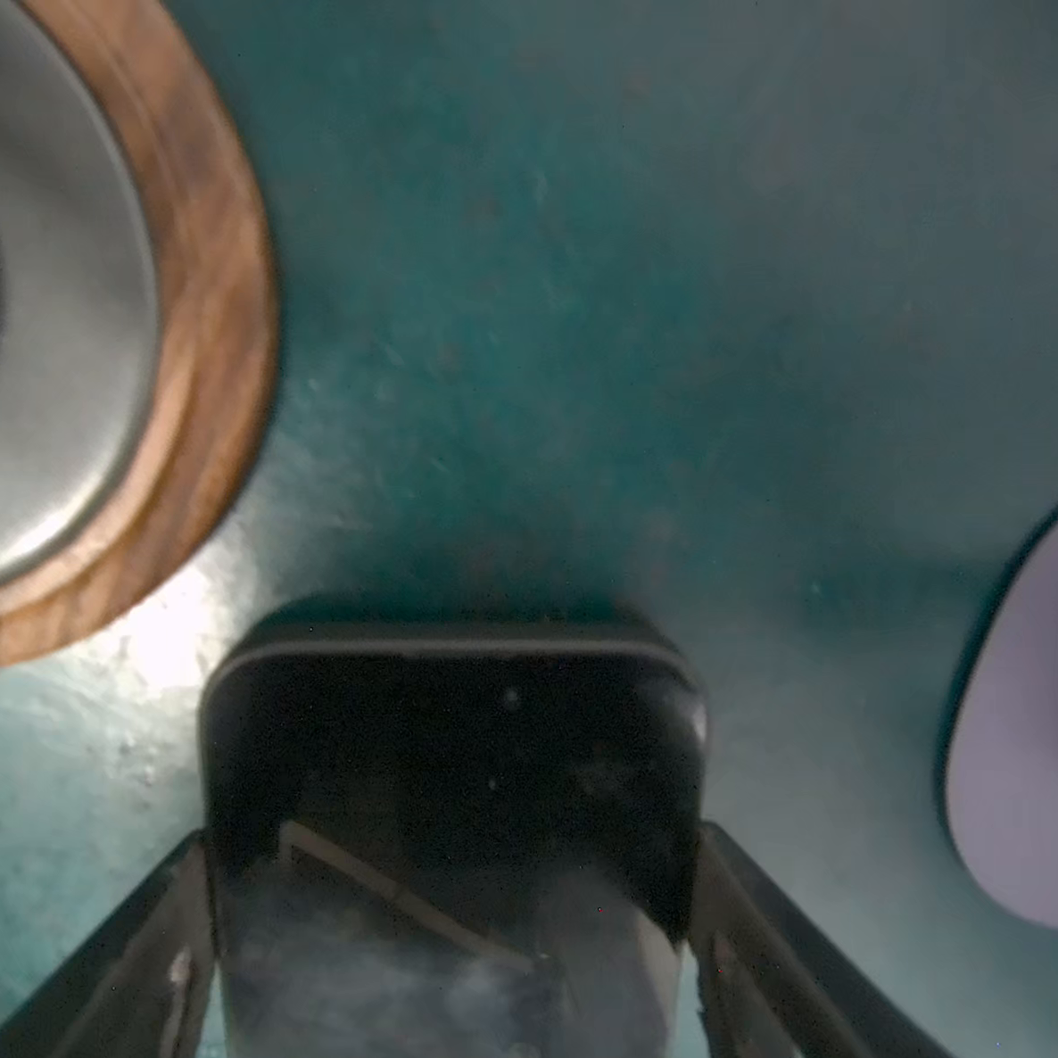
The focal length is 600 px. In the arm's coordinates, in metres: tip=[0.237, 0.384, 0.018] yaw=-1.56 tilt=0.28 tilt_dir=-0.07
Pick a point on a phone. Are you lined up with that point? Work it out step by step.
Phone: at (455, 782)
Spot straight below the gripper: (441, 861)
Error right in the image ≈ 0.002 m
Error up in the image ≈ 0.018 m
Image right, in the arm's axes = (cos(yaw), sin(yaw)) = (cos(-1.56), sin(-1.56)) = (0.011, -1.000)
Image up, in the arm's axes = (-sin(yaw), cos(yaw)) = (1.000, 0.011)
Move = error right × image right + error up × image up = 0.002 × (0.011, -1.000) + 0.018 × (1.000, 0.011) = (0.018, -0.002) m
Target = tip + move = (0.237, 0.384) + (0.018, -0.002) = (0.255, 0.382) m
Length of the move = √(0.018² + (-0.002)²) = 0.018 m
Lined up (within 0.02 m)? 0.018 < 0.02, so yes
